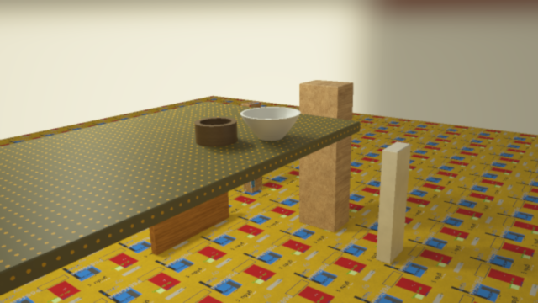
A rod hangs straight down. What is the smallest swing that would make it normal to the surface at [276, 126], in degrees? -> 57
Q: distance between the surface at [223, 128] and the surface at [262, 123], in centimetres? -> 9.1
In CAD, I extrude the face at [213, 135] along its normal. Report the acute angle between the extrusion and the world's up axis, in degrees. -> 90
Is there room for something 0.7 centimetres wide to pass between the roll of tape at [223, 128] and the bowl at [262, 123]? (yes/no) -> yes
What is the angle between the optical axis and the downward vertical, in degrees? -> 73
